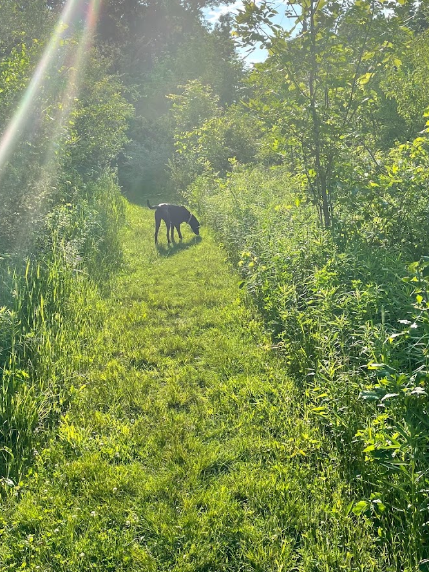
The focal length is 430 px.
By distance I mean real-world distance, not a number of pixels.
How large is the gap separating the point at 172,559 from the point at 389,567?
1.11 m

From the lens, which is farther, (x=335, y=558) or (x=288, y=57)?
(x=288, y=57)

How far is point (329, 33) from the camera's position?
18.2ft

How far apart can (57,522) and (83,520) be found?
15cm

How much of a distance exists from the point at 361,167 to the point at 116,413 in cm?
428

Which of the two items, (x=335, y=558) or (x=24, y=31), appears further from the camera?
(x=24, y=31)

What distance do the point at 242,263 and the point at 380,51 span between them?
3389mm

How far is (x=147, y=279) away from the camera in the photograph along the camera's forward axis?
756cm

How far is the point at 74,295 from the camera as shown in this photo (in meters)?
5.98

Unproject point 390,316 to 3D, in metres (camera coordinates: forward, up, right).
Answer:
(3.69, -0.25, 1.44)

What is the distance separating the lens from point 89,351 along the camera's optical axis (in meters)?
4.88

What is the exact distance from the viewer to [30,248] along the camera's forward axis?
618 centimetres

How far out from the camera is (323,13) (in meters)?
5.48

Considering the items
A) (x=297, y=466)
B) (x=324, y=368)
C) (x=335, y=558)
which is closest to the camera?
(x=335, y=558)

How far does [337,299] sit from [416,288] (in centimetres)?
94

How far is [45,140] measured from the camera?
6.27m

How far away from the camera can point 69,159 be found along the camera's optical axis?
30.4ft

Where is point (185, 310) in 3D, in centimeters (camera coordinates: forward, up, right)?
(612, -34, -42)

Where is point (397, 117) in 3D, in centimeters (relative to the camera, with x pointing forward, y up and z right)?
(1484, 569, 611)

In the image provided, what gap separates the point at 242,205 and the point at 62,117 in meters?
4.09

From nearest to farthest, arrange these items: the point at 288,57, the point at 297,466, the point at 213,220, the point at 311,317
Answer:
the point at 297,466
the point at 311,317
the point at 288,57
the point at 213,220

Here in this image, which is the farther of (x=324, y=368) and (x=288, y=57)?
(x=288, y=57)

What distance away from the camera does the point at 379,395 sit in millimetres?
2858
